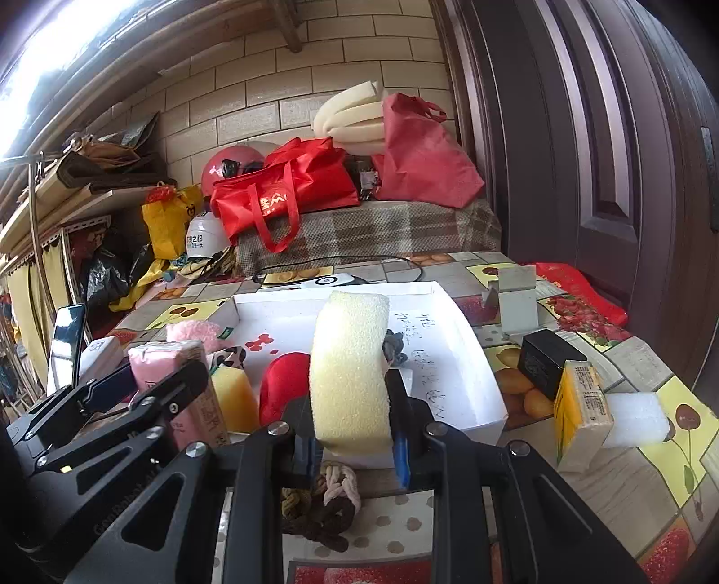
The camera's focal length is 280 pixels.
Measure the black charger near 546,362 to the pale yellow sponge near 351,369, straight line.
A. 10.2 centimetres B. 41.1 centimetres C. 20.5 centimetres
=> C
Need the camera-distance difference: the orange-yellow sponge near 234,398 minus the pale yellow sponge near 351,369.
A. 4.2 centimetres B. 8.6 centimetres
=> B
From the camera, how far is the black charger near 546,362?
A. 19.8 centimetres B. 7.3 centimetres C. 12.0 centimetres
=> A
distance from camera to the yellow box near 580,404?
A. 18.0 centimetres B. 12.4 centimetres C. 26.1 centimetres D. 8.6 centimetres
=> B
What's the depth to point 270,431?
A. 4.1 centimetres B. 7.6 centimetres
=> B
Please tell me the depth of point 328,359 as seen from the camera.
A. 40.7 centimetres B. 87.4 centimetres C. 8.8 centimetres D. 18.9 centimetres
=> C
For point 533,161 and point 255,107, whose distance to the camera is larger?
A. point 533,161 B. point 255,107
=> B
